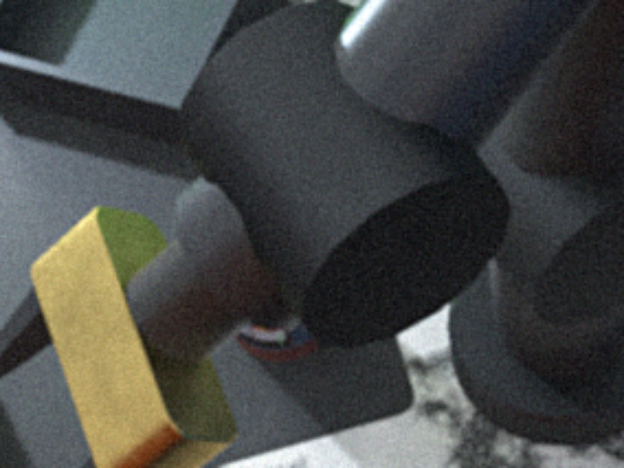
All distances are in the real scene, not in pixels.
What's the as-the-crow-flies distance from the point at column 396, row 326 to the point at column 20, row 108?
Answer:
The point at column 396, row 326 and the point at column 20, row 108 sit about 58 centimetres from each other.
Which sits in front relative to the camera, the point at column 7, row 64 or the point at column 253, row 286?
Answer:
Weighing the point at column 7, row 64 against the point at column 253, row 286 for camera distance, the nearer is the point at column 253, row 286.
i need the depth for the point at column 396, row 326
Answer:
The camera sees the point at column 396, row 326 at a depth of 101 centimetres.
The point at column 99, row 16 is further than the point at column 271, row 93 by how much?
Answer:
In this image, the point at column 99, row 16 is behind the point at column 271, row 93 by roughly 58 centimetres.
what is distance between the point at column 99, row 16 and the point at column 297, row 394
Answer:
From the point at column 99, row 16 to the point at column 297, row 394 it is 34 centimetres.
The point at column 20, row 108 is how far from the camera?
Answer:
Relative to the camera, the point at column 20, row 108 sits at a depth of 152 centimetres.
